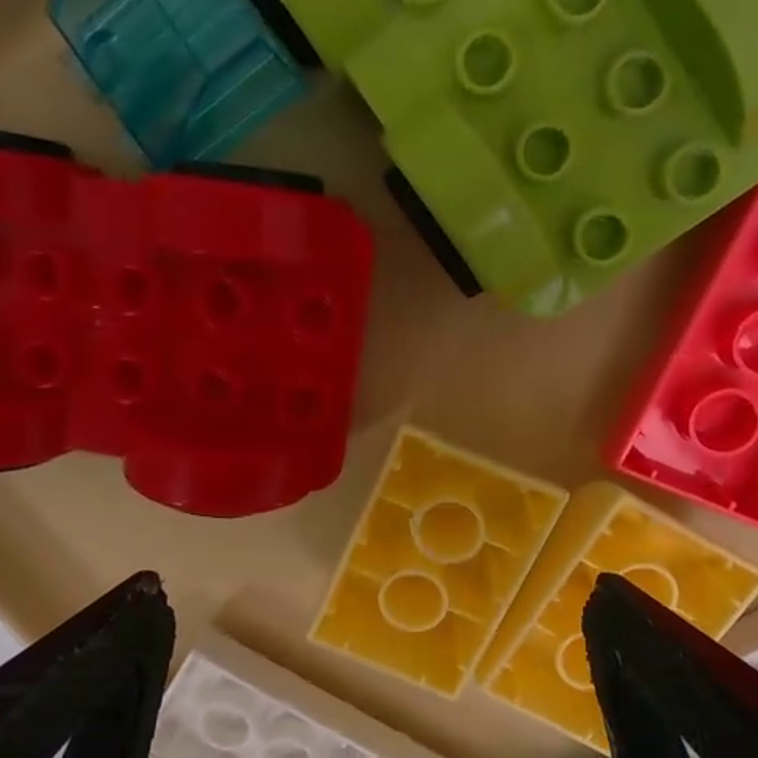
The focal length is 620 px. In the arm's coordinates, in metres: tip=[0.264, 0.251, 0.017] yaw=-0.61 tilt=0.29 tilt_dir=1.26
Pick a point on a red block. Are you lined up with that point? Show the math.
Red block: pixel (166, 322)
Going straight down, the gripper lands at: (385, 543)
Gap right in the picture ≈ -0.036 m
Gap up in the picture ≈ 0.042 m
Picture right, in the arm's axes = (cos(yaw), sin(yaw)) = (cos(-0.61), sin(-0.61)) = (0.820, -0.573)
Picture up, in the arm's axes = (-sin(yaw), cos(yaw)) = (0.573, 0.820)
Move = gap right × picture right + gap up × picture up = -0.036 × (0.820, -0.573) + 0.042 × (0.573, 0.820) = (-0.005, 0.055) m
Goal = tip + move = (0.264, 0.251) + (-0.005, 0.055) = (0.259, 0.306) m
Distance to move = √((-0.005)² + 0.055²) = 0.055 m
Lined up (within 0.02 m)? 0.055 ≥ 0.02, so no
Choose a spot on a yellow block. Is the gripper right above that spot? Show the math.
Yellow block: pixel (455, 528)
Going straight down, the gripper lands at: (385, 543)
Gap right in the picture ≈ 0.014 m
Gap up in the picture ≈ 0.003 m
Picture right, in the arm's axes = (cos(yaw), sin(yaw)) = (cos(-0.61), sin(-0.61)) = (0.820, -0.573)
Picture up, in the arm's axes = (-sin(yaw), cos(yaw)) = (0.573, 0.820)
Move = gap right × picture right + gap up × picture up = 0.014 × (0.820, -0.573) + 0.003 × (0.573, 0.820) = (0.013, -0.006) m
Goal = tip + move = (0.264, 0.251) + (0.013, -0.006) = (0.277, 0.245) m
Distance to move = √(0.013² + (-0.006)²) = 0.014 m
Lined up (within 0.02 m)? 0.014 < 0.02, so yes
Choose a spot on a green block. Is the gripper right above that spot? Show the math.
Green block: pixel (567, 135)
Going straight down, the gripper lands at: (385, 543)
Gap right in the picture ≈ 0.030 m
Gap up in the picture ≈ 0.072 m
Picture right, in the arm's axes = (cos(yaw), sin(yaw)) = (cos(-0.61), sin(-0.61)) = (0.820, -0.573)
Picture up, in the arm's axes = (-sin(yaw), cos(yaw)) = (0.573, 0.820)
Move = gap right × picture right + gap up × picture up = 0.030 × (0.820, -0.573) + 0.072 × (0.573, 0.820) = (0.066, 0.042) m
Goal = tip + move = (0.264, 0.251) + (0.066, 0.042) = (0.330, 0.293) m
Distance to move = √(0.066² + 0.042²) = 0.078 m
Lined up (within 0.02 m)? 0.078 ≥ 0.02, so no
